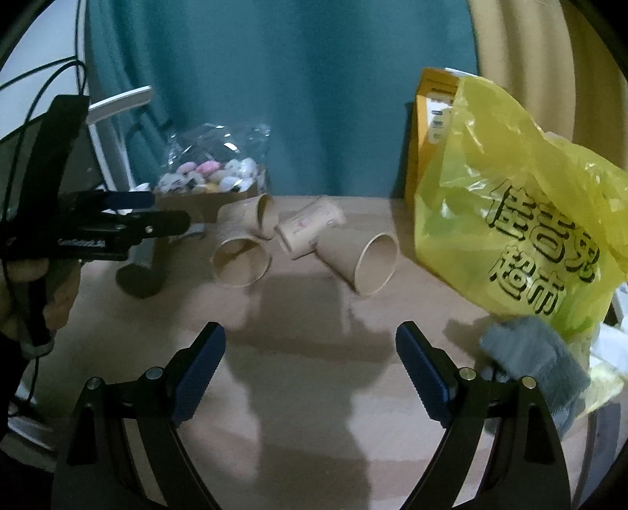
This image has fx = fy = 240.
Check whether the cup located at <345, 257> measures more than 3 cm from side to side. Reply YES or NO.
YES.
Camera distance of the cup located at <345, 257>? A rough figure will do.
Approx. 26 cm.
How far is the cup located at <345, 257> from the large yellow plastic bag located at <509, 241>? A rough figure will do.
Approx. 19 cm.
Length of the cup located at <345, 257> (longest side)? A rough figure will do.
Approx. 10 cm.
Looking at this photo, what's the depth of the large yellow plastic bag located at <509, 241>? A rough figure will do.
Approx. 20 cm.
